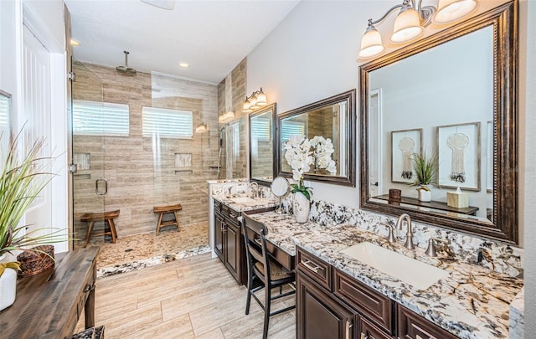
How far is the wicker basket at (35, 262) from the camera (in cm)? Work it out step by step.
Edge pixels: (16, 258), (54, 258)
Physical size ≈ 21.0 cm
Size in the image = 54 - 16 = 38 px
Focal length ≈ 210 px
Depth = focal length * physical size / size in the image = 210 * 21.0 / 38 = 116.1 cm
